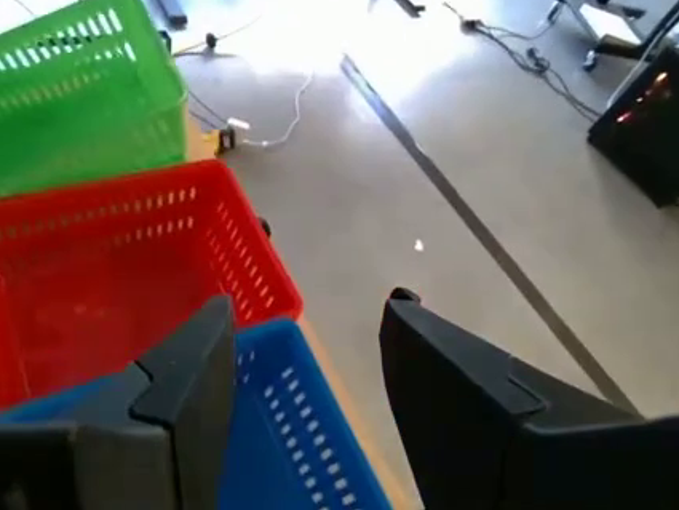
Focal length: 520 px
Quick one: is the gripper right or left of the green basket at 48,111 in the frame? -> right
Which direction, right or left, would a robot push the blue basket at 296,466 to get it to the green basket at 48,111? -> left
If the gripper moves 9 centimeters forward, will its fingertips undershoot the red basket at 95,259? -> Yes
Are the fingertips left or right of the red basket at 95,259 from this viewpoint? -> right
